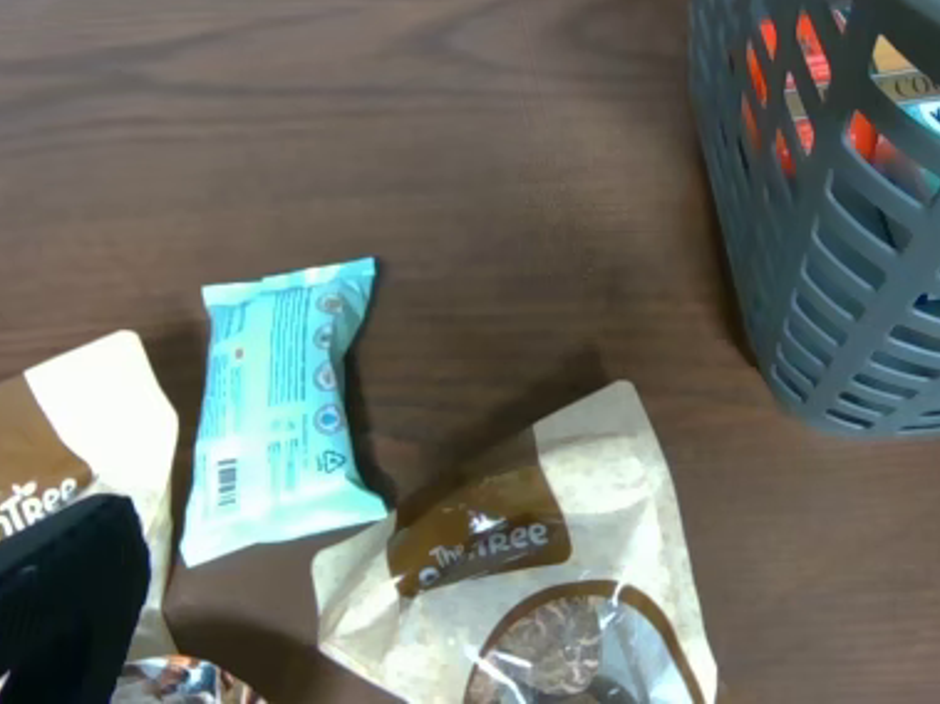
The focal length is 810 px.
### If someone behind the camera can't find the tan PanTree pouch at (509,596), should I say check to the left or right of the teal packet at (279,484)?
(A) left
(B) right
B

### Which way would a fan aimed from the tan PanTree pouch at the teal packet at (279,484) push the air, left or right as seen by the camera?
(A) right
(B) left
B

